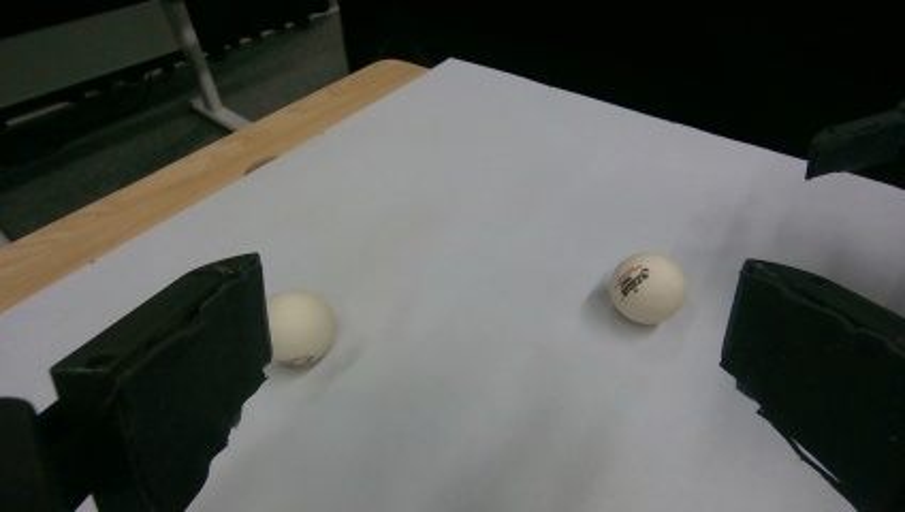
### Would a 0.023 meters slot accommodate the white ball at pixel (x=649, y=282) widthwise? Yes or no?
No.

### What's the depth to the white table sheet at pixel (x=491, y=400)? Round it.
0.23 meters.

